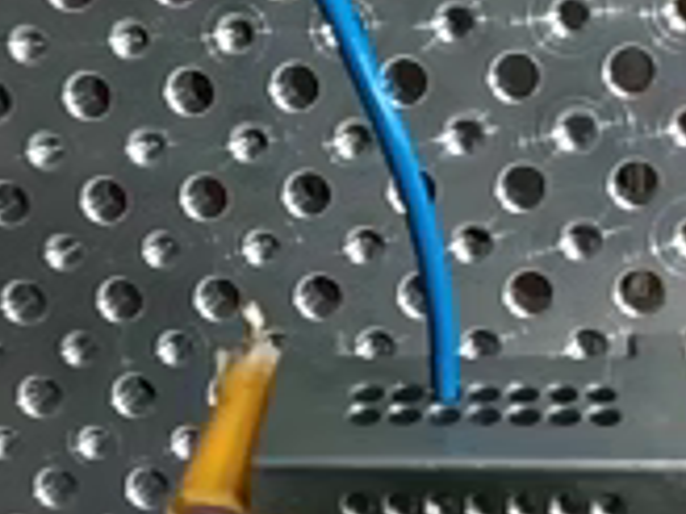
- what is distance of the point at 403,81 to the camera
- The range from the camera to the point at 403,81 is 22.6 cm.
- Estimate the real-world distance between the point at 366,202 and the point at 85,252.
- The distance separating the point at 366,202 and the point at 85,252 is roughly 5.7 cm.
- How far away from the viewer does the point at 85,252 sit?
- The photo places the point at 85,252 at a depth of 24.9 cm.
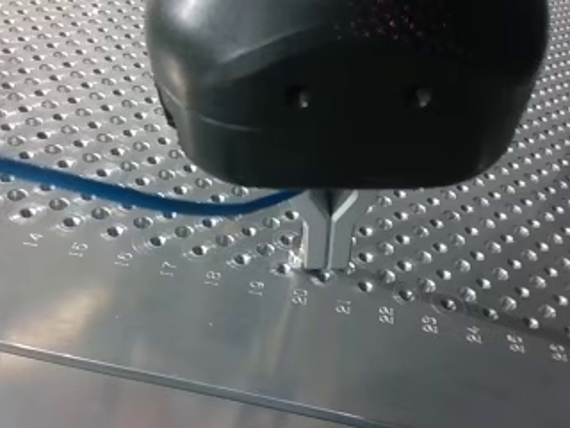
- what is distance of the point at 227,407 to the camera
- The range from the camera to the point at 227,407 is 19.5 cm.
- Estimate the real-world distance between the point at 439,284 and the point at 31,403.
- The distance separating the point at 439,284 and the point at 31,403 is roughly 18.3 cm.
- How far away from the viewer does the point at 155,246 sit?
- The photo places the point at 155,246 at a depth of 24.9 cm.
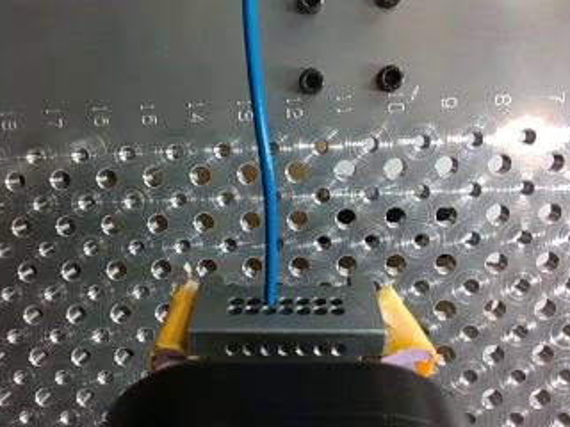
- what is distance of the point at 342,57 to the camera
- The range from the camera to the point at 342,57 is 21.2 cm.
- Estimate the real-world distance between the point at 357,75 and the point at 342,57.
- The distance separating the point at 357,75 and the point at 342,57 is roughly 0.9 cm.
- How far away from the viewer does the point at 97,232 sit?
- The photo places the point at 97,232 at a depth of 23.1 cm.
